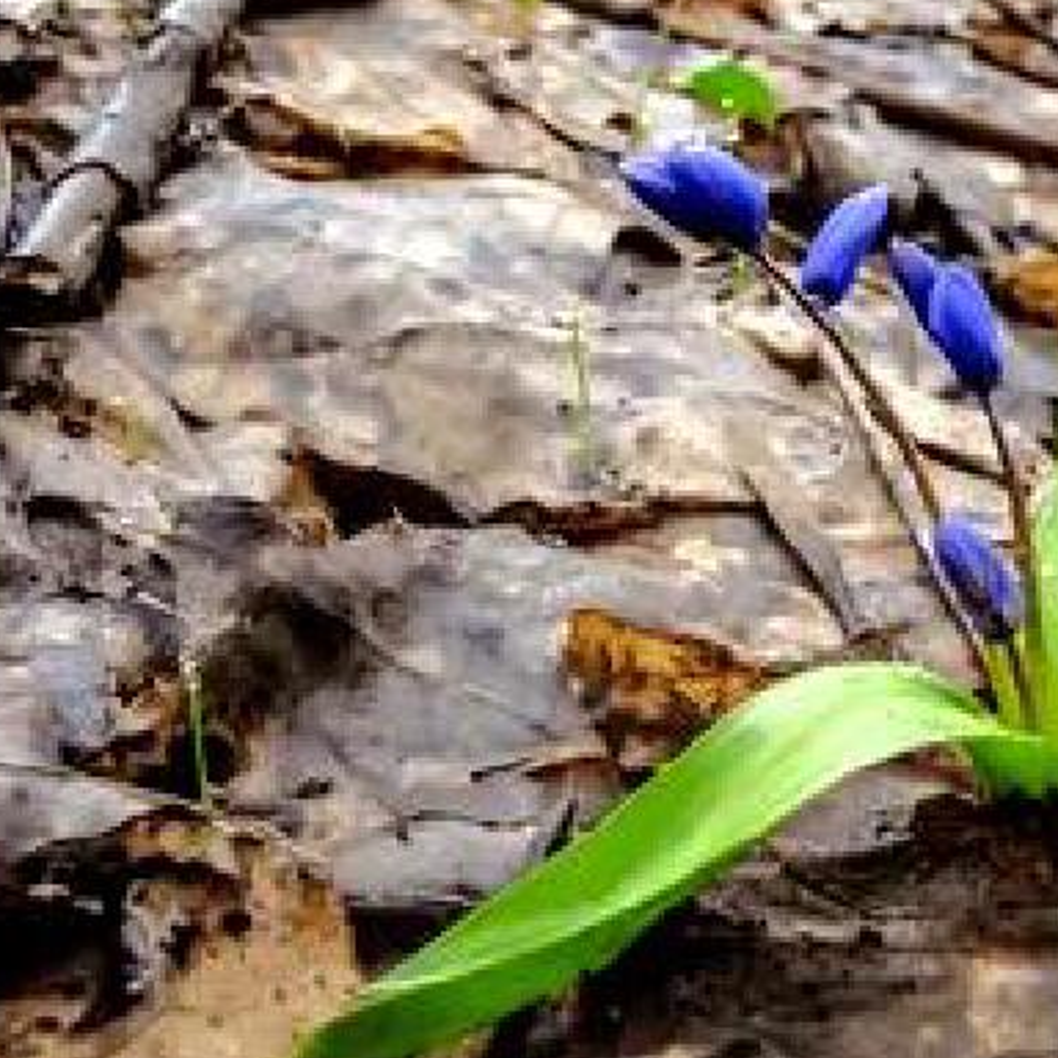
Input: Along the viewing direction, how far away is the green leaf at (654,852)? Roughly is fine. Don't use digits.
Output: twenty-one centimetres
Input: What's the straight distance from the thin stem at (907,453) over to the green leaf at (654,852)? Roughly is fine. Don't use digits.
Output: five centimetres
Input: Depth estimate for the thin stem at (907,453), please. Roughly is fine. Don't use digits.
Output: twenty-five centimetres
